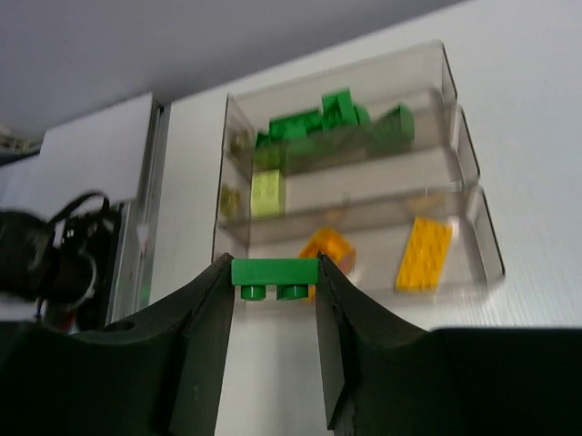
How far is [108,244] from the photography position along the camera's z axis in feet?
1.462

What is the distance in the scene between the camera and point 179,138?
501 mm

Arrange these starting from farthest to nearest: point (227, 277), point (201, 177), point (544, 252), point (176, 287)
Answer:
1. point (201, 177)
2. point (176, 287)
3. point (544, 252)
4. point (227, 277)

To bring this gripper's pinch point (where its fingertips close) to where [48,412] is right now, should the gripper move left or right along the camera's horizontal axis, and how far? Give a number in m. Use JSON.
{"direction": "left", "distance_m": 0.020}

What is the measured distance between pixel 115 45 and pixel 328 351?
1.803 feet

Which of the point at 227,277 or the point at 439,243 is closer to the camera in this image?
the point at 227,277

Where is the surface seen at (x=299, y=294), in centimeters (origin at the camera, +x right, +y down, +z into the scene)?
(0.3, 2.7, 13.3)

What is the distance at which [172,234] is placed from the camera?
0.432 m

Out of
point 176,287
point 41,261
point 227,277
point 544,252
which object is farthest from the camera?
point 176,287

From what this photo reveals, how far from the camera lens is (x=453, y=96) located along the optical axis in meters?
0.314

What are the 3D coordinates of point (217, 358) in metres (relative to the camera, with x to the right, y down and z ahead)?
(-0.022, 0.040, 0.106)

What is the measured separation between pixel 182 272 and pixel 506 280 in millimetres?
321

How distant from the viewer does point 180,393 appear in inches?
2.79

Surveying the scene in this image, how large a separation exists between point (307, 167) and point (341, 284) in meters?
0.289

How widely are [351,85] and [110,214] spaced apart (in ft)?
1.124

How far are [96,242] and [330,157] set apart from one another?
0.314 meters

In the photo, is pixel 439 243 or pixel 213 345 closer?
pixel 213 345

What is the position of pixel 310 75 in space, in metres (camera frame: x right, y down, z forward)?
(0.025, -0.192, 0.462)

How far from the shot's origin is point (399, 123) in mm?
323

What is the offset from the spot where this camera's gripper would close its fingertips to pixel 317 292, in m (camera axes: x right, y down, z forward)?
(0.016, 0.008, -0.021)

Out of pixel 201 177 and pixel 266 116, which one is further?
pixel 201 177

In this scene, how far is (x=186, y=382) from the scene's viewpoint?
7.6cm

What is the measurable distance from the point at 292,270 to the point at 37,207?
564 millimetres

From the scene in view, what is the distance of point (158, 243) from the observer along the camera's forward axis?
0.434 metres

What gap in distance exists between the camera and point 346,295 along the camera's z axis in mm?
98

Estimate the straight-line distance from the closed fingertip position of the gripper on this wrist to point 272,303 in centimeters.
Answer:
21.0

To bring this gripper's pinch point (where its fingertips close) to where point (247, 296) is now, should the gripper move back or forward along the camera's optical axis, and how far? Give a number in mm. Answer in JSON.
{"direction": "back", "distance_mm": 20}
